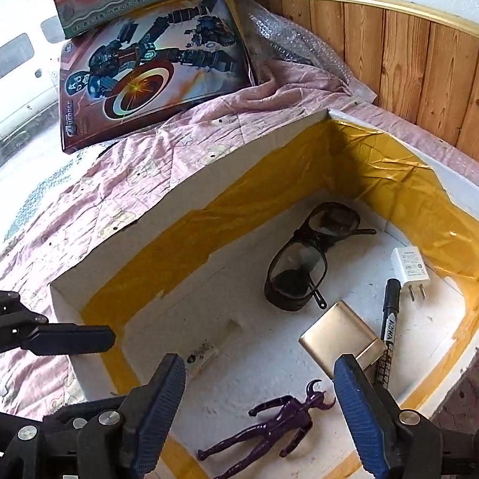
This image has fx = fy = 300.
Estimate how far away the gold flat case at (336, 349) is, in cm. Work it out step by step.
Real span ≈ 4.6 cm
Edge pixels: (320, 366), (365, 322)
Span in the image = √((365 - 320)² + (366 - 322)²) = 63 px
Depth = focal length · real span / span in the image = 300 · 4.6 / 63 = 21.9 cm
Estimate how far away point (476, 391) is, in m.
0.211
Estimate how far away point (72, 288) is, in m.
0.197
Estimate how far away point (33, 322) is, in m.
0.127
